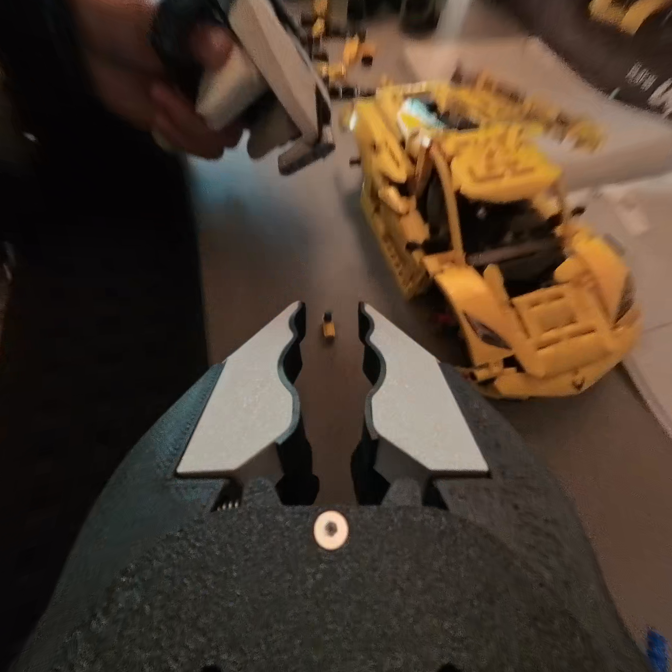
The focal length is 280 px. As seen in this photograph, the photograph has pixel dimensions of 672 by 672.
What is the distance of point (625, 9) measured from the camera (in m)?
0.301

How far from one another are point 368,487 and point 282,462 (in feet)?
0.349

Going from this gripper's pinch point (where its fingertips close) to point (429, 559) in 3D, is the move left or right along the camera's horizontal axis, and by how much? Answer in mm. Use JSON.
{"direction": "right", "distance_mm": 16}

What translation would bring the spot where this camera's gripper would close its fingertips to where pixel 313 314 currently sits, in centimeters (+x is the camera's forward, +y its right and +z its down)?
(4.7, -1.5, 0.0)

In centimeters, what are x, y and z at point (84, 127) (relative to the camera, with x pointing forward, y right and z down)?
(21.8, -19.4, -16.1)

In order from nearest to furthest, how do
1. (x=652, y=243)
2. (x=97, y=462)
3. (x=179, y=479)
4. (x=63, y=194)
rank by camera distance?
(x=179, y=479)
(x=97, y=462)
(x=63, y=194)
(x=652, y=243)

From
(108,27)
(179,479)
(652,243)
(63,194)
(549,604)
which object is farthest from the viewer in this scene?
(652,243)

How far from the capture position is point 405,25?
0.362 metres

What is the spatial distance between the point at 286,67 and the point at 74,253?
0.547ft

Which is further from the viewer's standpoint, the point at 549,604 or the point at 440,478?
the point at 440,478

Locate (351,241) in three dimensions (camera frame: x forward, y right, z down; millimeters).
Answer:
(227, 12, -76)

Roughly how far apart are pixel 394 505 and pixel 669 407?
9.62 inches

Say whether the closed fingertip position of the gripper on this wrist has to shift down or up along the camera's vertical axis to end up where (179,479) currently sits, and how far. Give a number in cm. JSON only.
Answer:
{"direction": "down", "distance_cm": 4.6}

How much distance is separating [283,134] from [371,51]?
0.287 metres

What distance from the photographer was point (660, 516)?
0.161 meters

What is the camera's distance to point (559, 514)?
5.5cm

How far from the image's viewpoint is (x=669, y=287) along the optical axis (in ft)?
0.711

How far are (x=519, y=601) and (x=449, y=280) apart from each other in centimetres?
14.2

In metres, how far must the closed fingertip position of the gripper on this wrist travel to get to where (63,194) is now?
0.209

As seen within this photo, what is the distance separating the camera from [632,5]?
11.62 inches

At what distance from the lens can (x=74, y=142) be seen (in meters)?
0.215

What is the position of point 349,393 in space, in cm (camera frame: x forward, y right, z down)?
(17.9, 0.9, 3.6)

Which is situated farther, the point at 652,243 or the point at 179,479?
the point at 652,243

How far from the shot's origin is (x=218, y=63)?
0.137 m

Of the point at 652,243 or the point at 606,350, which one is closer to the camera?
the point at 606,350

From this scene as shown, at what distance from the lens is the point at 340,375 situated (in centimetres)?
18.3

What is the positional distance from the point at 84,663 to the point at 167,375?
0.138m
